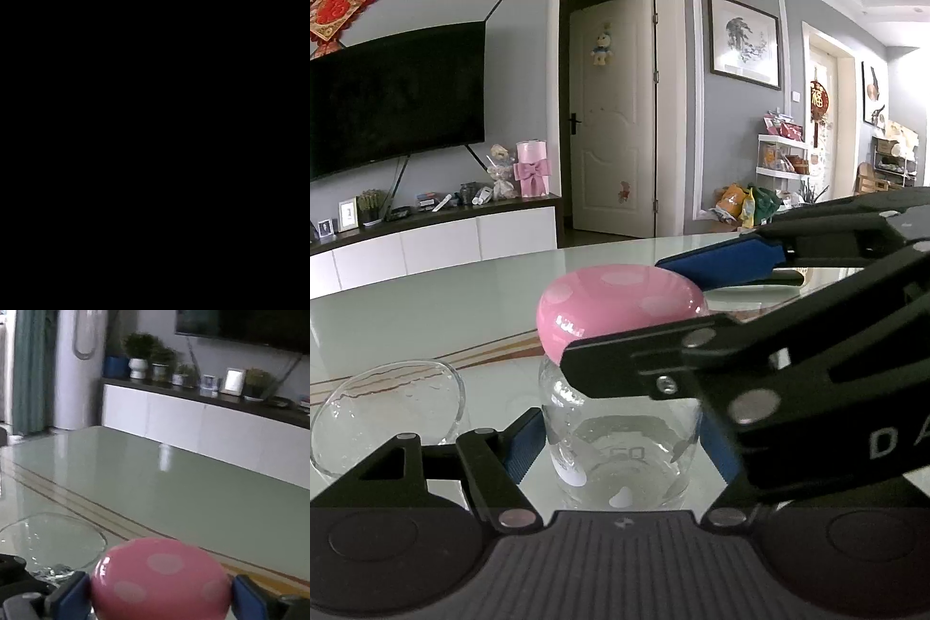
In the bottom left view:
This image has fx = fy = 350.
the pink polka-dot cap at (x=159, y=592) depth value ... 118 millimetres
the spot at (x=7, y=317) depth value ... 2275 millimetres
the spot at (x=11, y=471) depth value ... 615 millimetres
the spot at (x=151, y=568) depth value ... 128 millimetres
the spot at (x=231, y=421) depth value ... 1830 millimetres
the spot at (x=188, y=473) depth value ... 671 millimetres
